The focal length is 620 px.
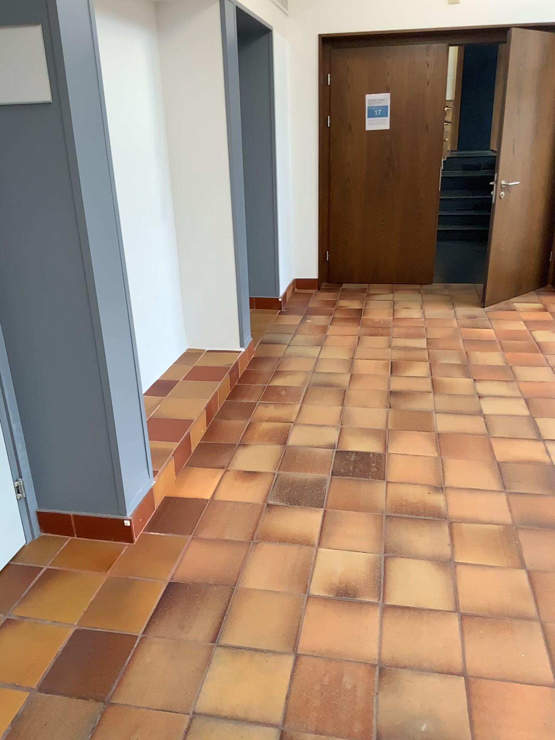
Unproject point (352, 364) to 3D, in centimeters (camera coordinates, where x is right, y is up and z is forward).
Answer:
(51, -2, 408)

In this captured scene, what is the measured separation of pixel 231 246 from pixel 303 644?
2626mm

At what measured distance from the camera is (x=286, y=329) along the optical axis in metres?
4.81

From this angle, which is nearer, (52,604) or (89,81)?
(89,81)

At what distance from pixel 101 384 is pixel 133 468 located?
16.3 inches

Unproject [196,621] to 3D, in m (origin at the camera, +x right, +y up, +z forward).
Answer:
(-0.26, -0.84, 1.99)

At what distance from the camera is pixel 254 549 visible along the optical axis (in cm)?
233

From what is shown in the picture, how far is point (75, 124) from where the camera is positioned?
1.91m

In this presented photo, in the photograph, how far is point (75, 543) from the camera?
7.81 ft

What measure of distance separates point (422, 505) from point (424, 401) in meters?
1.05

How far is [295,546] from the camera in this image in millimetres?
2342

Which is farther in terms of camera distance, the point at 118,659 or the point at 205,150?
the point at 205,150

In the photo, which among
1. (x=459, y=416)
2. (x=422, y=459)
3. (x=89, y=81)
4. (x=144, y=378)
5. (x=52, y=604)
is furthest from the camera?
(x=144, y=378)

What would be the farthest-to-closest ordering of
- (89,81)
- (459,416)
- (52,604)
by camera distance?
(459,416), (52,604), (89,81)

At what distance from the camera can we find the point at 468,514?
249 centimetres

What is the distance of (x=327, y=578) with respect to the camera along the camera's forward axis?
2170 millimetres

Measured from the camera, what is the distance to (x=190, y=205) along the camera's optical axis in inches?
149

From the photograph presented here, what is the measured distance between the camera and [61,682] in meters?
1.79

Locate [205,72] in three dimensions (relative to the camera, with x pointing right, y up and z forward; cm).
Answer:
(-41, 166, 352)

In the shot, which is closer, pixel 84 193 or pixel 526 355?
pixel 84 193

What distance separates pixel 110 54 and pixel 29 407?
176cm

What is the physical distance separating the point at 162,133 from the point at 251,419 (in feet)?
5.68

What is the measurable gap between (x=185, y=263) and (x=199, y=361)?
63 centimetres
